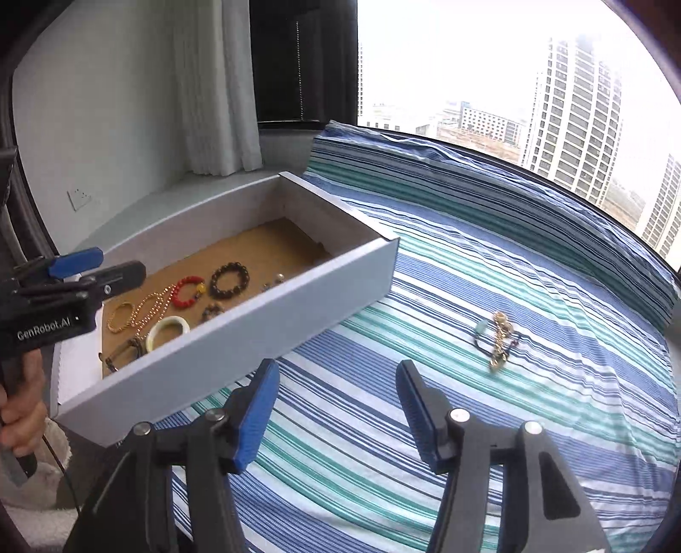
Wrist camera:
The spot at x=143, y=183 and the spot at x=261, y=191: which is further from the camera? Answer in a sentence.
It's the spot at x=143, y=183.
Of the spot at x=326, y=186 and the spot at x=290, y=440, which sits deeper in the scene? Answer in a sentence.
The spot at x=326, y=186 is further.
How far away from the viewer does the spot at x=451, y=200 sit? Round it. Tell me briefly.
Roughly 19 inches.
Does the spot at x=301, y=340 appear closer to the camera than the spot at x=216, y=141 in this picture?
yep
Estimate the true distance between the spot at x=143, y=183 and the spot at x=216, y=141. Round it. Answer in a sentence.
The distance is about 13 inches.
Report the point-to-point distance between the spot at x=326, y=186 and the spot at x=451, y=200. Round it. Tell me briefly.
Roughly 11 inches.
